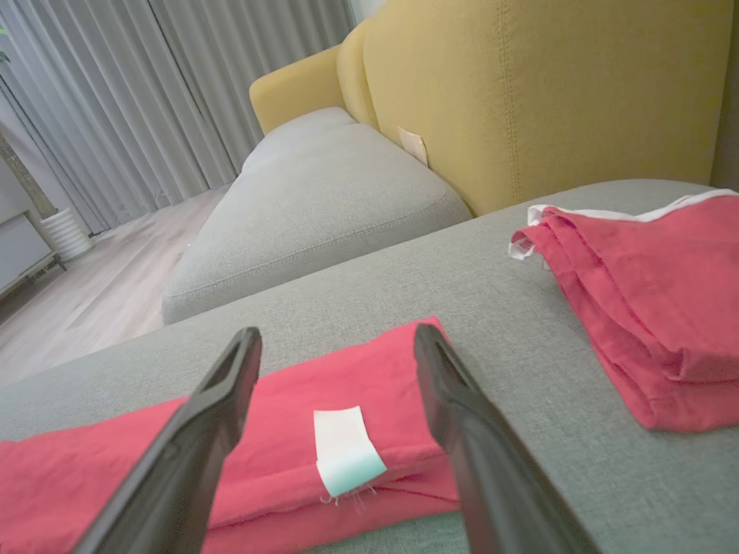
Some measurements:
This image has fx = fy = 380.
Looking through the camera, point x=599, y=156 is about 52 centimetres away.
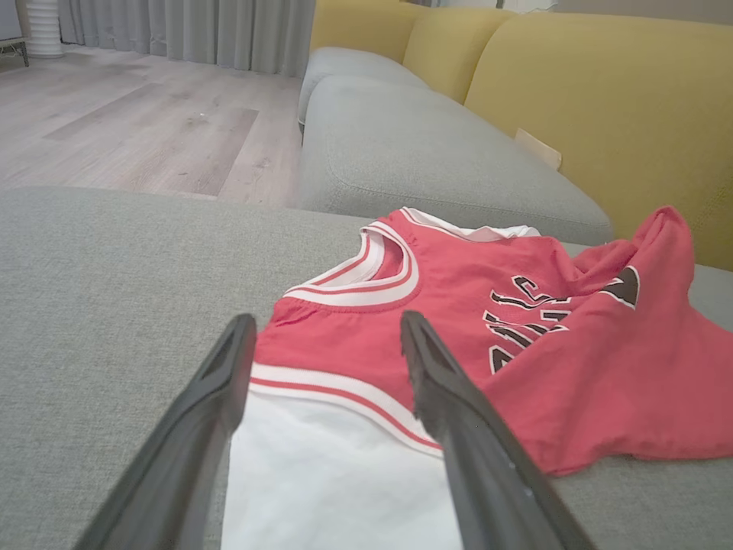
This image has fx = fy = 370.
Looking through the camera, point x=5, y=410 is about 15 centimetres away.
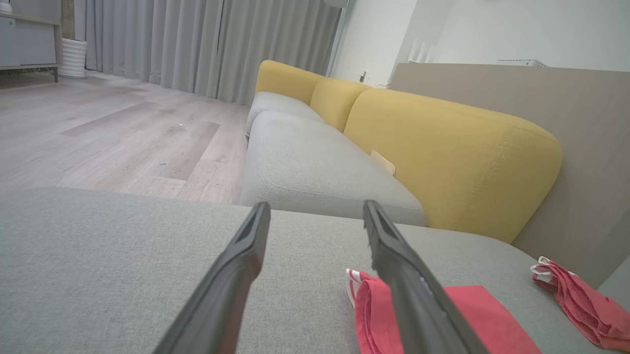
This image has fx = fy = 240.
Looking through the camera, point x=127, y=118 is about 171 centimetres away.
